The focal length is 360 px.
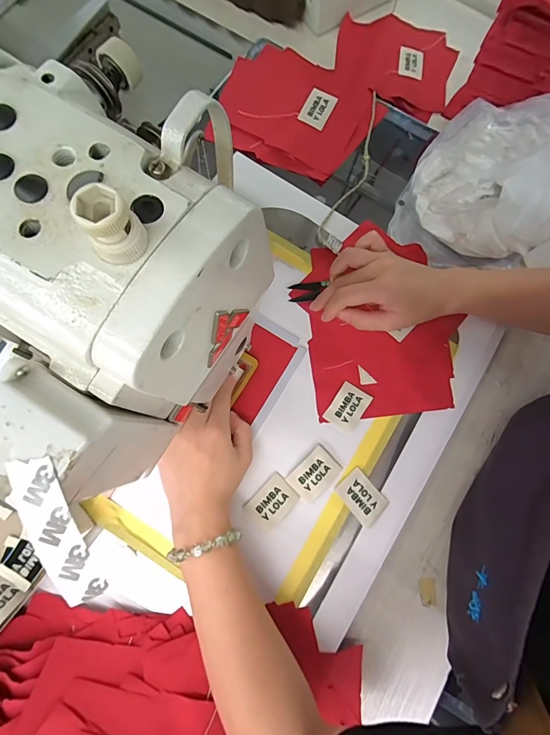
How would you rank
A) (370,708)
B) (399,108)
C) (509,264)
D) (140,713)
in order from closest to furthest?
1. (140,713)
2. (370,708)
3. (509,264)
4. (399,108)

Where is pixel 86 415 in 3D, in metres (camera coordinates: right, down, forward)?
(-0.074, 0.019, 0.142)

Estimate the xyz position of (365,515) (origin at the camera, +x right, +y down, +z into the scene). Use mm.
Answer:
(92, 149, 360)

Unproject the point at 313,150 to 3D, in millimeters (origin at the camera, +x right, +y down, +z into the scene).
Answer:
(48, -269, 442)

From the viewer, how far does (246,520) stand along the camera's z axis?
360mm

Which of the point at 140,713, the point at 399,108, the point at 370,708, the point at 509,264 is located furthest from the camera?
the point at 399,108

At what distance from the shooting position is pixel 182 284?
0.135 meters

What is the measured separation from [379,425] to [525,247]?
285 mm

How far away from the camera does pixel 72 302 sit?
0.135 meters

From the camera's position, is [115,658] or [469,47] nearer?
[115,658]

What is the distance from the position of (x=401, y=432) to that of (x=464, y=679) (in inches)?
7.95

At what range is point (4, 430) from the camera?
0.133 meters

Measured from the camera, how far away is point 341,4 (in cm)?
49.3

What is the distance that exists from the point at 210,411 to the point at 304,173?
1.038 feet

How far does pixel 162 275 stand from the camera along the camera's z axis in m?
0.134

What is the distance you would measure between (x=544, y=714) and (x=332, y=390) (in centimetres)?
26.8

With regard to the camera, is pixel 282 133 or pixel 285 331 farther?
pixel 282 133

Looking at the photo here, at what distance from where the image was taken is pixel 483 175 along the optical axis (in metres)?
0.361

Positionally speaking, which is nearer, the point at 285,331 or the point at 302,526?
the point at 302,526

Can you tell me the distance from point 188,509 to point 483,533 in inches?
9.94

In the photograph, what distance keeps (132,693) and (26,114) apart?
40.4 centimetres

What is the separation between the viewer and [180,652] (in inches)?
12.69

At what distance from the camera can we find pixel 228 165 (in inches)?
7.36
